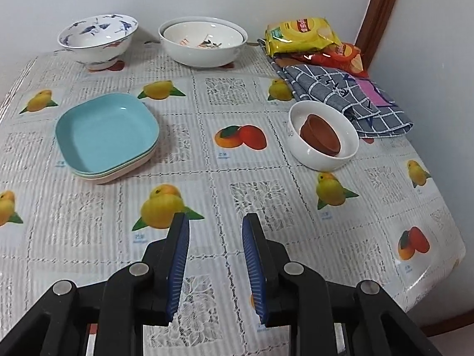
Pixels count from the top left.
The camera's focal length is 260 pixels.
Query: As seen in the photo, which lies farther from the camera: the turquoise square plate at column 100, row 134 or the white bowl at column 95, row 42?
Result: Looks like the white bowl.
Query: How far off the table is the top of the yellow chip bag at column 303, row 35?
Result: Its top is 11.1 cm up.
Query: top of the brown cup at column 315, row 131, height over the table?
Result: It reaches 6.1 cm.
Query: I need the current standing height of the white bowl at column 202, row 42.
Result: I'd say 6.7 cm.
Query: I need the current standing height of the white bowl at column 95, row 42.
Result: It's 7.8 cm tall.
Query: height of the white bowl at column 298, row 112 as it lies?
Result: I'd say 5.9 cm.
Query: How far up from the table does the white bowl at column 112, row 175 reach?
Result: It stands 2.6 cm high.
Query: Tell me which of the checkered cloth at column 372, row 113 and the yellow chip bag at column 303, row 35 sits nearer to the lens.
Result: The checkered cloth is the nearer one.
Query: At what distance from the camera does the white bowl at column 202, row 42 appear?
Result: Close to 58.5 cm.
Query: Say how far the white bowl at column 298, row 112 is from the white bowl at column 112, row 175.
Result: About 29.4 cm, straight-line.
